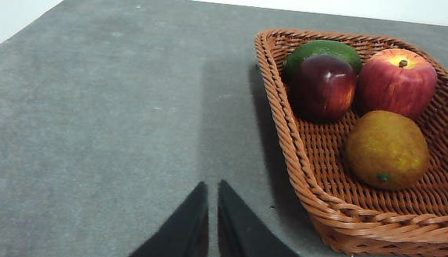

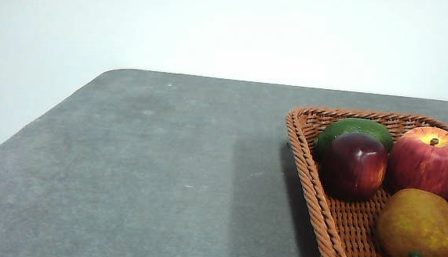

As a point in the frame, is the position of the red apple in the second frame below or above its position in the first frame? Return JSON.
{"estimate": "below"}

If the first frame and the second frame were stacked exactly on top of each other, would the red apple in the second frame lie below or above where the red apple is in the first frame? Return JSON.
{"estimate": "below"}

